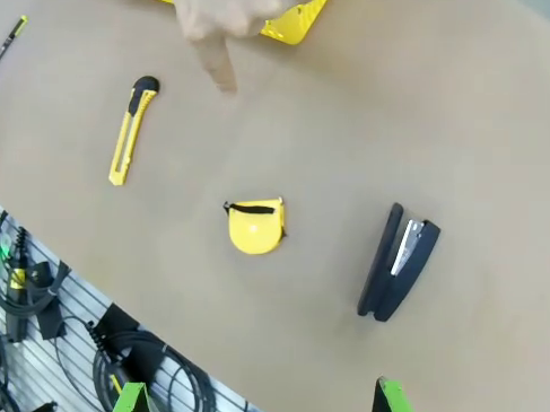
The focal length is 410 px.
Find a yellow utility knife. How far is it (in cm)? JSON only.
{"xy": [146, 88], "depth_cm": 47.0}
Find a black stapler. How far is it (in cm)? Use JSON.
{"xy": [396, 266], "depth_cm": 39.7}
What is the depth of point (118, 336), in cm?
67.2
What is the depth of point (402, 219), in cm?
41.2
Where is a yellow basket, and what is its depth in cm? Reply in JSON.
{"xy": [291, 28], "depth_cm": 37.2}
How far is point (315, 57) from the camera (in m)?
0.421
